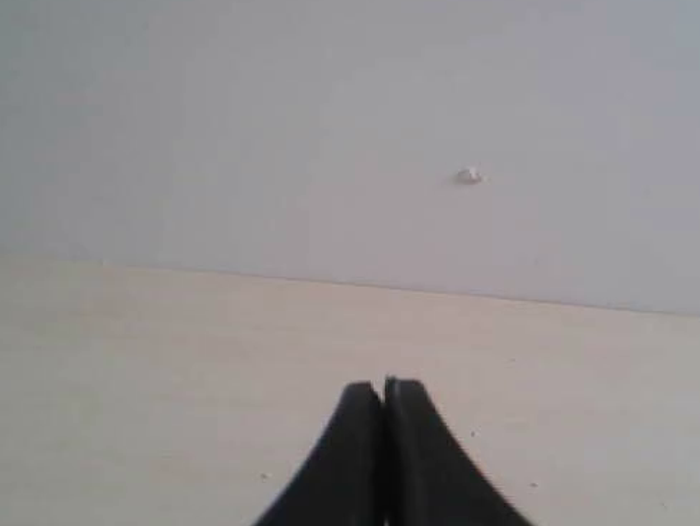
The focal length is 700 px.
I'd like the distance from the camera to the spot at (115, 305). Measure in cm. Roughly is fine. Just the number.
61
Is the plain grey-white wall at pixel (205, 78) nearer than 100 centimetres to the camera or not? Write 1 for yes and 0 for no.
1
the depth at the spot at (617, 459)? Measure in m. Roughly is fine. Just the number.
0.50
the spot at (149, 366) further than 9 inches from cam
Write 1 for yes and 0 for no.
1
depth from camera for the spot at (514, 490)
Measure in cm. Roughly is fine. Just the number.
45
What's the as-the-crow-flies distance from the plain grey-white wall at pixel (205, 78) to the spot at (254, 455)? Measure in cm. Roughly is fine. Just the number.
32
